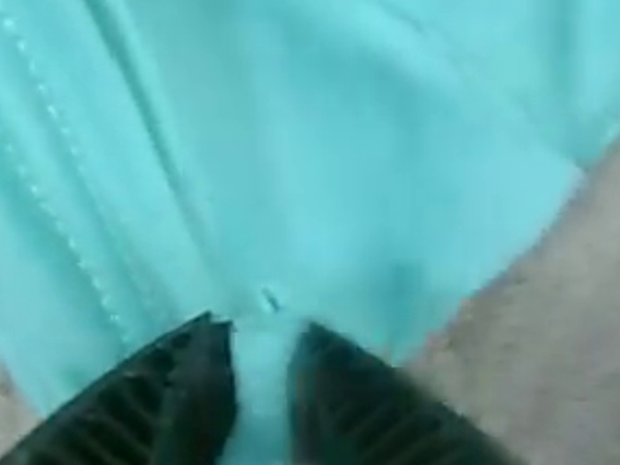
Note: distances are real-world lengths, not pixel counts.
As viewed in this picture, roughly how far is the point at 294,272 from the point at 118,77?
38 mm

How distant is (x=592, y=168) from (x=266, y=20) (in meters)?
0.056

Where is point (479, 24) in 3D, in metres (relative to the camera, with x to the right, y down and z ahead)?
(0.024, -0.029, 0.137)

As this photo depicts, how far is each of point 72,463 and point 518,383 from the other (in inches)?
3.59

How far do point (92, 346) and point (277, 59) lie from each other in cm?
5.2

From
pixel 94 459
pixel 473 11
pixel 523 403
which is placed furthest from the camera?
pixel 523 403

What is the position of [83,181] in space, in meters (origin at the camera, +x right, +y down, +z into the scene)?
(-0.032, -0.007, 0.141)

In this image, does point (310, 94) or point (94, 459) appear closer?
point (94, 459)

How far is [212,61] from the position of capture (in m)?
0.137

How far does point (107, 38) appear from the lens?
134mm

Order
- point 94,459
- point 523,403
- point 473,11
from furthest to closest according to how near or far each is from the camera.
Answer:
point 523,403 → point 473,11 → point 94,459

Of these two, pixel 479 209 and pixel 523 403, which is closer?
pixel 479 209

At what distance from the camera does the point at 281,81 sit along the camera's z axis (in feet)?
0.456

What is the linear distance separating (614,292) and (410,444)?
0.069 m

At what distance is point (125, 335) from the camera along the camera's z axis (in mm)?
150

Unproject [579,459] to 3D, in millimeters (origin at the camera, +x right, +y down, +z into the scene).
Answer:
(48, 41, 178)

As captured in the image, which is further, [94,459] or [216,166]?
[216,166]

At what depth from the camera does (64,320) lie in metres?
0.150

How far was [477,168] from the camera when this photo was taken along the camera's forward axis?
0.473 ft

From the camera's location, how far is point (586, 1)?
5.38 inches

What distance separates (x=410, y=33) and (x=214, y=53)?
0.027 m

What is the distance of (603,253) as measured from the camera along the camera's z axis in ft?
0.526

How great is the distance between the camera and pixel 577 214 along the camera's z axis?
157mm
